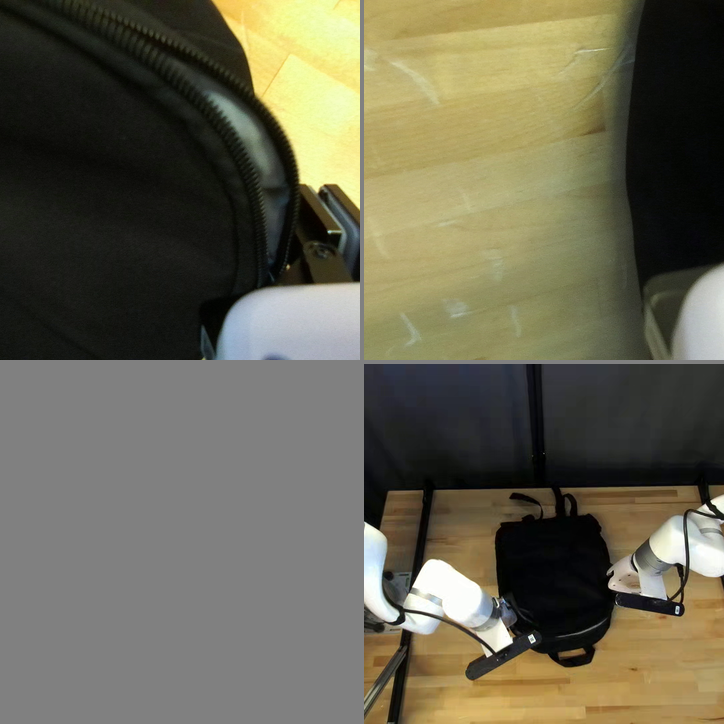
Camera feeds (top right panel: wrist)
pixel (630,45) z distance from camera: 22.5 cm.
the backpack seen at (711,115) distance to camera: 19.4 cm.
range to pixel (442,168): 22.8 cm.
the backpack seen at (711,115) → pixel (715,27) length: 3.5 cm.
which farther pixel (715,27) or pixel (646,149): Pixel (646,149).
camera range to pixel (440,65): 21.0 cm.
measured distance pixel (440,65) to pixel (498,88): 2.6 cm.
larger camera distance pixel (498,88) or pixel (627,326): Pixel (627,326).
